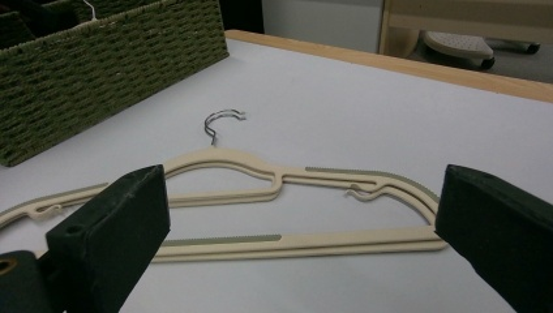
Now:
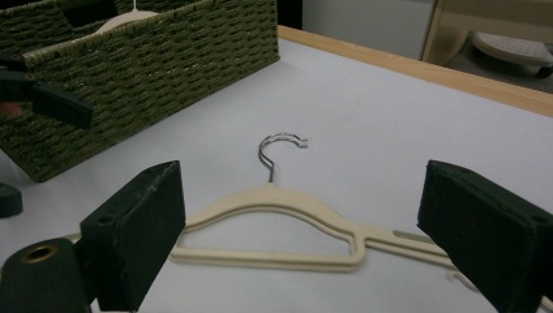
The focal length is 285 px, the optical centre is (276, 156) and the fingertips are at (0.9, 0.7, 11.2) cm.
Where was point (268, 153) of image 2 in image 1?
[211, 125]
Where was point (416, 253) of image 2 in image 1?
[323, 181]
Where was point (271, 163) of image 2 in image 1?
[213, 132]
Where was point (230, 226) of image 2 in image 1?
[177, 180]
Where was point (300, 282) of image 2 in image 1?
[230, 211]
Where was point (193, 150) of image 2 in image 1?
[150, 131]
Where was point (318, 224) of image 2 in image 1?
[248, 171]
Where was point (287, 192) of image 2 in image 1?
[223, 150]
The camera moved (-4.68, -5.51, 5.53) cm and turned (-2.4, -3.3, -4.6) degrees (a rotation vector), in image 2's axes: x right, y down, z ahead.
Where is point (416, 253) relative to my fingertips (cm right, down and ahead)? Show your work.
Match in image 1: (323, 181)
Lens distortion: small
Corrected for the turn = (323, 181) rotated by (2.4, 3.3, 4.6) degrees = (338, 174)
Disparity in y = 174 - 253 = -79 px
Pixels from centre = 174 - 156 = 18 px
Depth = (focal length × move down - pixels from centre × move ahead) / disparity = (285 × (-5.51) - 18 × 5.53) / (-79) = (-1570.35 - 99.54) / (-79) = -1669.89 / (-79) = 21.1 cm
Right of the camera ≈ 10.5 cm
Down from the camera ≈ 7.3 cm
From the fingertips = (right, down, depth) - fingertips = (10.5, 7.3, 21.1) - (0.9, 0.7, 11.2) = (9.6, 6.6, 9.9) cm
Between the fingers? no
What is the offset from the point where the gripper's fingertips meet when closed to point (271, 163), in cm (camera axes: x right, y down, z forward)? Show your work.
Match in image 1: (213, 132)
Lens distortion: small
Corrected for the turn = (213, 132) rotated by (2.4, 3.3, 4.6) degrees = (232, 116)
Disparity in y = 116 - 163 = -47 px
Pixels from centre = 116 - 156 = -40 px
Depth = (focal length × move down - pixels from centre × move ahead) / disparity = (285 × (-5.51) - (-40) × 5.53) / (-47) = (-1570.35 - (-221.2)) / (-47) = -1349.15 / (-47) = 28.7 cm
Right of the camera = (x - centre x) × depth / focal length = (271 - 276) × 28.7 / 285 = -0.5 cm
Down from the camera = (y - centre y) × depth / focal length = (163 - 156) × 28.7 / 285 = 0.7 cm
From the fingertips = (right, down, depth) - fingertips = (-0.5, 0.7, 28.7) - (0.9, 0.7, 11.2) = (-1.4, 0.0, 17.5) cm
Between the fingers? no
